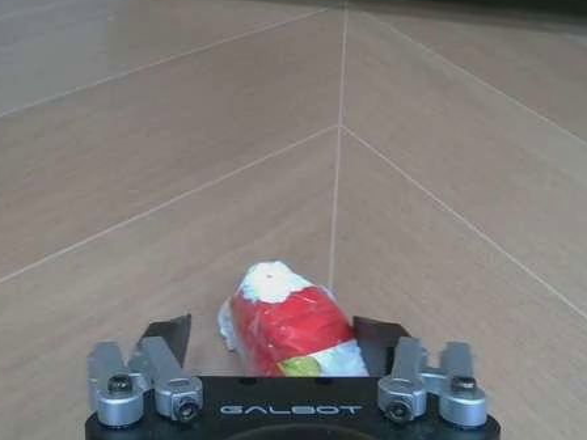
Tell me how far it is between the floor seen at (33, 132) and pixel (233, 172). Answer: About 5.6 in.
Find the depth of the floor seen at (33, 132). Answer: About 13.2 in.
Tell me the distance from the camera to pixel (485, 311). Answer: About 11.1 in.
